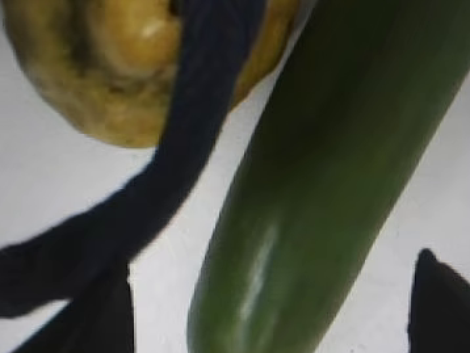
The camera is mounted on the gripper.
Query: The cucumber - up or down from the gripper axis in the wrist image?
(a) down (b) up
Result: (b) up
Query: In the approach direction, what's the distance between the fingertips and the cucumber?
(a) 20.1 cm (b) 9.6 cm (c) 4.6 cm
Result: (c) 4.6 cm
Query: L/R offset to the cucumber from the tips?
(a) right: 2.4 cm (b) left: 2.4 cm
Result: (a) right: 2.4 cm
